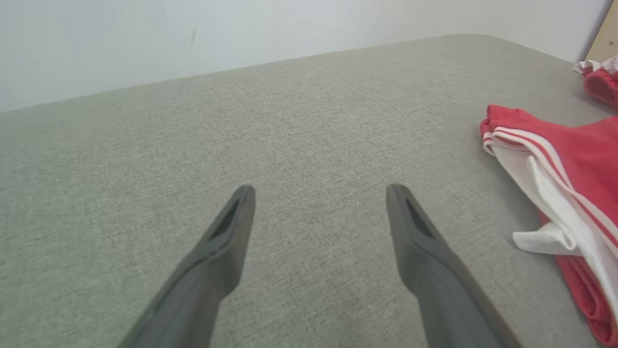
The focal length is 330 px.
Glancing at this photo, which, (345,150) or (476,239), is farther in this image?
(345,150)

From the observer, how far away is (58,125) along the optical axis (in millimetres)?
238

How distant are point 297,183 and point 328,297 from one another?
7.4cm

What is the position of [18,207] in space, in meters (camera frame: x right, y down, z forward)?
(-0.154, 0.018, 0.170)

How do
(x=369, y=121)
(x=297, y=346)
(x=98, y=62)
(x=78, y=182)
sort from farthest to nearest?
(x=98, y=62) > (x=369, y=121) > (x=78, y=182) > (x=297, y=346)

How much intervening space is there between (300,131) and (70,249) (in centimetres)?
15.2

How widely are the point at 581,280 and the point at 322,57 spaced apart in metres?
0.306

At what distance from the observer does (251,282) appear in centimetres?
14.3

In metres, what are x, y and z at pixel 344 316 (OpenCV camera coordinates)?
(0.015, 0.060, 0.135)

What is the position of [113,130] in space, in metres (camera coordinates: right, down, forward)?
(-0.138, -0.031, 0.233)

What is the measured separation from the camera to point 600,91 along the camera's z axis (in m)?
0.306

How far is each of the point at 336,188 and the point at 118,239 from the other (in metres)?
0.116

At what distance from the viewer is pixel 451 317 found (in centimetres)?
6.6

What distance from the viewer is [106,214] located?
16.8cm

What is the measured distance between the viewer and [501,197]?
0.195m

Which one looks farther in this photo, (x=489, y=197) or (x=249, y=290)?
(x=489, y=197)

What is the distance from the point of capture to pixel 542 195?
0.174 meters

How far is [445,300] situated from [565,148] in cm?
18.8

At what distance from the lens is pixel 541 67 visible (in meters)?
0.373

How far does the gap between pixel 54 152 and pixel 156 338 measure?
20.7cm

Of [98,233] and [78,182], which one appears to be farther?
[78,182]

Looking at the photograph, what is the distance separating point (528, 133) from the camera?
206 mm

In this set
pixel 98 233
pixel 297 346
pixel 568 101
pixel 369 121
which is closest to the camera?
pixel 297 346
